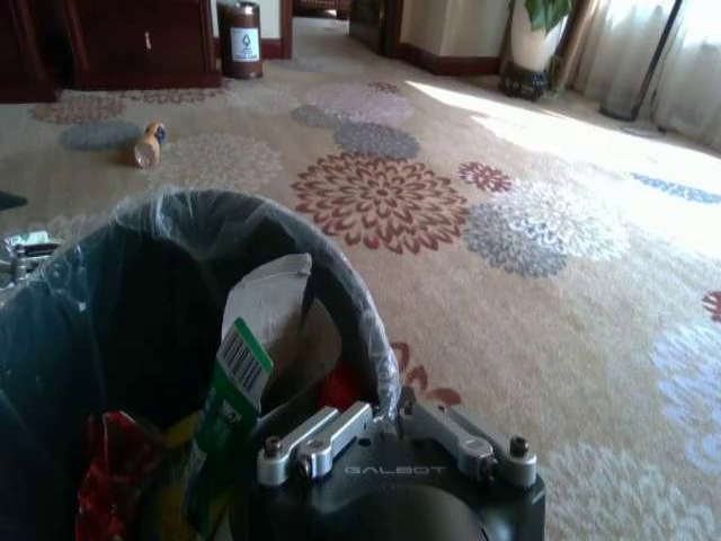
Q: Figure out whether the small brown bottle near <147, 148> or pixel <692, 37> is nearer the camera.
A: the small brown bottle near <147, 148>
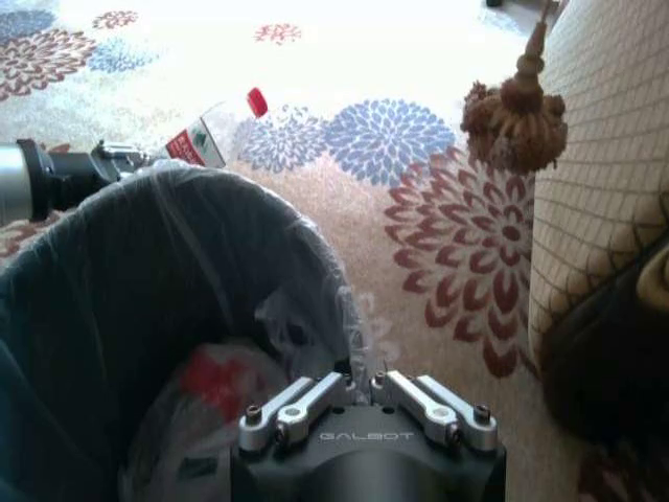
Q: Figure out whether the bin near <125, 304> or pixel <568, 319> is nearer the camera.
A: the bin near <125, 304>
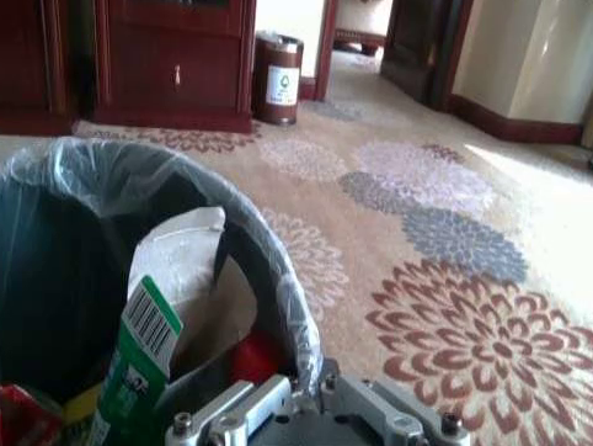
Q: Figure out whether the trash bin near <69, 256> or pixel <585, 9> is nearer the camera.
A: the trash bin near <69, 256>
